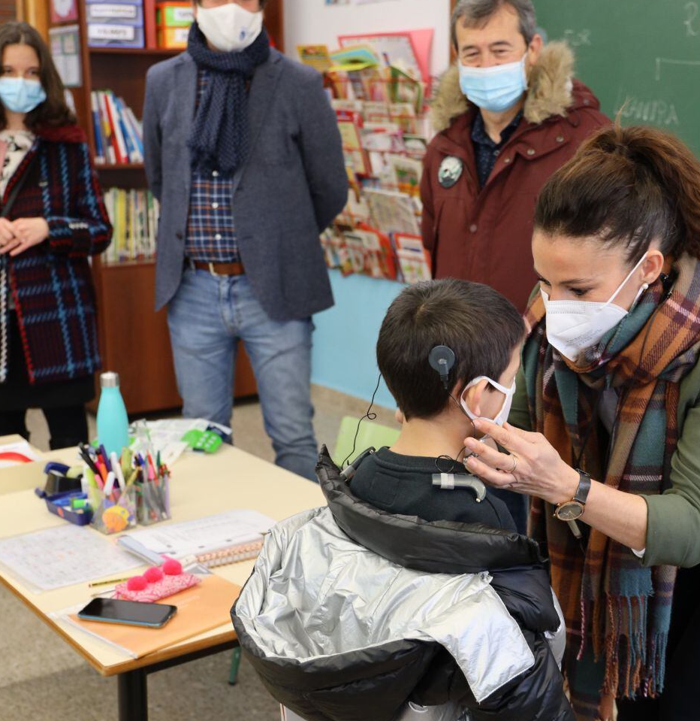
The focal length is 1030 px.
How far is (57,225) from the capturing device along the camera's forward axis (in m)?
3.01

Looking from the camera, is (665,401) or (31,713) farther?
(31,713)

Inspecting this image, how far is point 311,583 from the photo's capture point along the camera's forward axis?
1.36 metres

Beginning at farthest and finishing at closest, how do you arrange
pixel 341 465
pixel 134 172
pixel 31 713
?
pixel 134 172, pixel 31 713, pixel 341 465

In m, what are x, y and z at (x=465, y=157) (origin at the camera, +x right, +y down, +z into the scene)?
(0.30, -0.54, 2.72)

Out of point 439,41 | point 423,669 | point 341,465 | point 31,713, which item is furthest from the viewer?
point 439,41

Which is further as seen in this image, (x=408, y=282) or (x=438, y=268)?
(x=408, y=282)

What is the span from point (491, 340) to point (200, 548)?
0.81 metres

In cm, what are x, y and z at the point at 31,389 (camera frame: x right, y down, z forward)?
(-96, 9, 311)

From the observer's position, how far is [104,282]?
4617mm

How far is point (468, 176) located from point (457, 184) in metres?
0.04

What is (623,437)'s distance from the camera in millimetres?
1516

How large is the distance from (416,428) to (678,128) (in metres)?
2.20

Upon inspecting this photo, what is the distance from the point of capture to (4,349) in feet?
9.89

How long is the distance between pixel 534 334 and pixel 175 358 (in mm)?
1630

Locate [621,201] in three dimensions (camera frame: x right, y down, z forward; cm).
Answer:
(37, -22, 142)

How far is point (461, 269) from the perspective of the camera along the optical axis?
2.74 m

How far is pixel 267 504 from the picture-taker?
7.12 ft

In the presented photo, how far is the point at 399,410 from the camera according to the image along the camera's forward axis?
1.44 m

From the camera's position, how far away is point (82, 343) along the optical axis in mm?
3132

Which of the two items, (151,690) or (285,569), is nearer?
(285,569)

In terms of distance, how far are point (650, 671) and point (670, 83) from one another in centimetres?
219

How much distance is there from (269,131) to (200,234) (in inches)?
14.1
